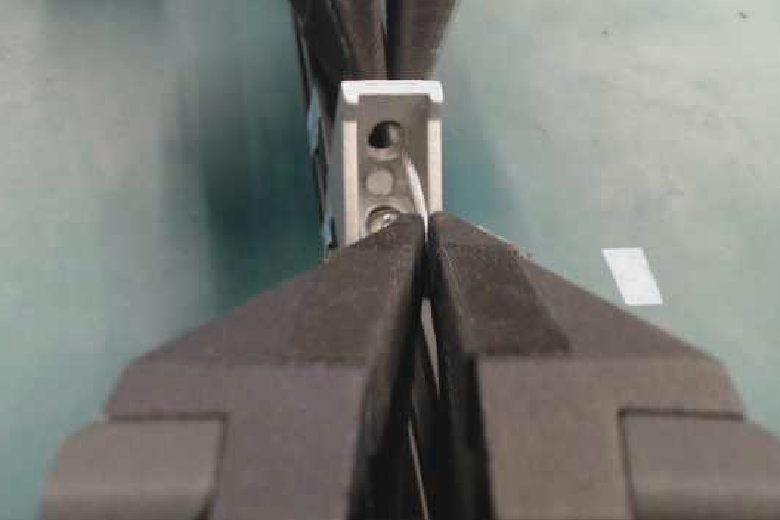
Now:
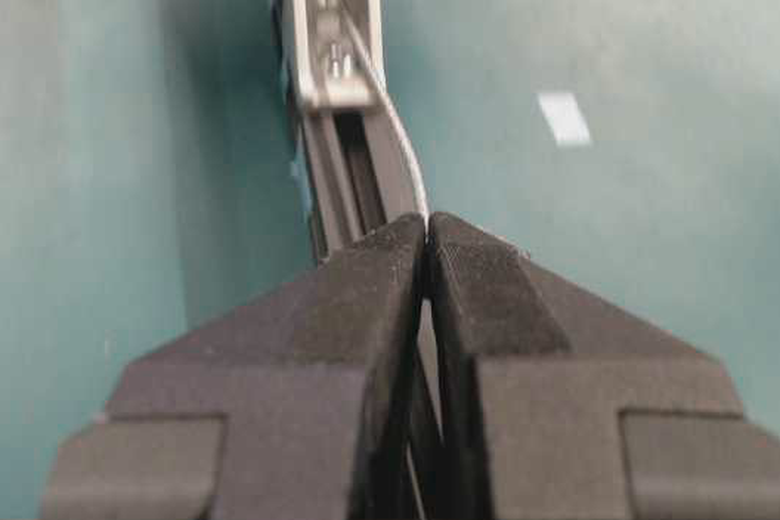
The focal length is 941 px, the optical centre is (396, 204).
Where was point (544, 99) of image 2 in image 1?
[611, 255]
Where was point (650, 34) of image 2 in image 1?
[722, 174]
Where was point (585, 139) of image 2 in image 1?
[656, 298]
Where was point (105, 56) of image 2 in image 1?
[128, 192]
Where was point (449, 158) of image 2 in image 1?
hidden
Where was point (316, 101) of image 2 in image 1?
hidden
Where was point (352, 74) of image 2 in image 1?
hidden
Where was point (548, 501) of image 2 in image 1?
on the gripper
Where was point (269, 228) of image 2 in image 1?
hidden
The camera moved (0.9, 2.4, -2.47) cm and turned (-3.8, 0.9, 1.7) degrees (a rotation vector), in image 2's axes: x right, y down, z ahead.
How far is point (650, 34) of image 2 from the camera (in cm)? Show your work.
Same point in image 1: (722, 174)
Lens distortion: small
Corrected for the turn = (722, 174) rotated by (3.8, -0.9, -1.7) degrees = (705, 102)
Disparity in y = 102 − 34 = 68 px
Pixels from centre = 102 − 204 = -102 px
Depth = (focal length × move down − pixels from centre × move ahead) / disparity = (941 × 2.4 − (-102) × (-2.47)) / 68 = (2258.4 − 251.94) / 68 = 2006.46 / 68 = 29.5 cm
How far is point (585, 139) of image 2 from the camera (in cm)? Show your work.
Same point in image 1: (656, 298)
Lens distortion: small
Corrected for the turn = (656, 298) rotated by (3.8, -0.9, -1.7) degrees = (641, 228)
Disparity in y = 228 − 139 = 89 px
Pixels from centre = 228 − 204 = 24 px
Depth = (focal length × move down − pixels from centre × move ahead) / disparity = (941 × 2.4 − 24 × (-2.47)) / 89 = (2258.4 − (-59.28)) / 89 = 2317.68 / 89 = 26.0 cm
